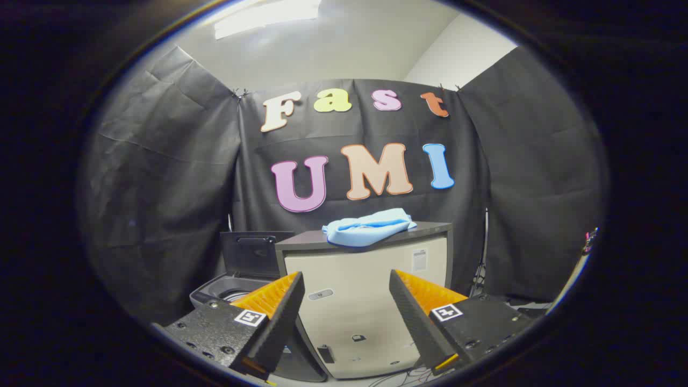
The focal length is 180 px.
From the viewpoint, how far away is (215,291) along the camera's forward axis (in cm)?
43.4

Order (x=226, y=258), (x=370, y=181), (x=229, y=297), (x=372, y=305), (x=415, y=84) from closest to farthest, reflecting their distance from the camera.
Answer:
(x=372, y=305), (x=229, y=297), (x=226, y=258), (x=370, y=181), (x=415, y=84)

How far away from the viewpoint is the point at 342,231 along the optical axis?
12.16 inches

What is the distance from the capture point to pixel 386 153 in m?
0.851

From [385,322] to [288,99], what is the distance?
1.266m

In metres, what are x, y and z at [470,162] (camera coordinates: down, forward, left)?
(-0.271, 0.873, -0.745)

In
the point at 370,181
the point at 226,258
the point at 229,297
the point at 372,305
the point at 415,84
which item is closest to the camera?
the point at 372,305

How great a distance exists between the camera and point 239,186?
0.818 metres

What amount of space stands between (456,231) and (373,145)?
0.715 m

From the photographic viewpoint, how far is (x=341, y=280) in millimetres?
318

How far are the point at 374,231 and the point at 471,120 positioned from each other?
130.2cm

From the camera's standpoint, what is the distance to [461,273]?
857 millimetres

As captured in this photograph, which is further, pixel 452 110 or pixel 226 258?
pixel 452 110

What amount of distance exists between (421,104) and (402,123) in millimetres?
286

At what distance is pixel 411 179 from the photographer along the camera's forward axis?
0.856 m

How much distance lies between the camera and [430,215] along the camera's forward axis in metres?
0.857

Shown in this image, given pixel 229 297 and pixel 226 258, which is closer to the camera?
pixel 229 297

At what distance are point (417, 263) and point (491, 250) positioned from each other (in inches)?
39.88

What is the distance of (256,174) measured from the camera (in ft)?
2.853

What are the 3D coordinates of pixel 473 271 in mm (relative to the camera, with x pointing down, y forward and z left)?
(546, 874, -840)

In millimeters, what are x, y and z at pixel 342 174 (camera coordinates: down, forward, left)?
(-143, 848, 29)

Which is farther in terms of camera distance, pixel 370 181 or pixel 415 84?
pixel 415 84

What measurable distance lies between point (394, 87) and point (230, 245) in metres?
1.405
